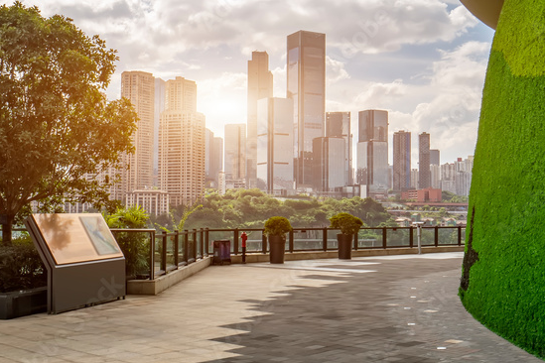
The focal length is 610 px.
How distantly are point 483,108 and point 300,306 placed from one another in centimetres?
481

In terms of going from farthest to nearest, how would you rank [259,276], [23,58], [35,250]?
1. [259,276]
2. [23,58]
3. [35,250]

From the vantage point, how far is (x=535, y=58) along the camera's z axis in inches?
307

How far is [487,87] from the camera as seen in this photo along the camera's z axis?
10.4 meters

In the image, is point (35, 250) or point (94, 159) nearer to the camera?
point (35, 250)

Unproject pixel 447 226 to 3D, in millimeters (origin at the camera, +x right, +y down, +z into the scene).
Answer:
(8207, 2120, 27959)

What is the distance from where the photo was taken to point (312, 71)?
67.3 m

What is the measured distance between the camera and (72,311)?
412 inches

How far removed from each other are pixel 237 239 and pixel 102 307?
33.8 ft

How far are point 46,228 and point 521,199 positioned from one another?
7.60 meters

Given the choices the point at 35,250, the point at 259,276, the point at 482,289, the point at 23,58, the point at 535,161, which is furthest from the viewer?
the point at 259,276

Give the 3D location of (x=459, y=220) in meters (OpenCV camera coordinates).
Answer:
(9.53, 2.00, 30.37)

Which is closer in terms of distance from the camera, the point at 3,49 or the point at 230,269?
the point at 3,49

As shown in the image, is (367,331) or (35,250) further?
(35,250)

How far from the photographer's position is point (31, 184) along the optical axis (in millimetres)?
14363

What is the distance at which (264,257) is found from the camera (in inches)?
837

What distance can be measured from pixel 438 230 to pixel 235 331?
67.7ft

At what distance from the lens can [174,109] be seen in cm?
5077

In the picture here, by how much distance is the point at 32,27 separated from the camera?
1387cm

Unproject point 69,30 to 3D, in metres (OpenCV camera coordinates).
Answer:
(-4.65, -3.50, 14.36)

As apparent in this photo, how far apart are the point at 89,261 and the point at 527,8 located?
8265 millimetres

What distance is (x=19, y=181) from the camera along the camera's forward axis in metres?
14.1

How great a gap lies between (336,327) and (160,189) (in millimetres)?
29723
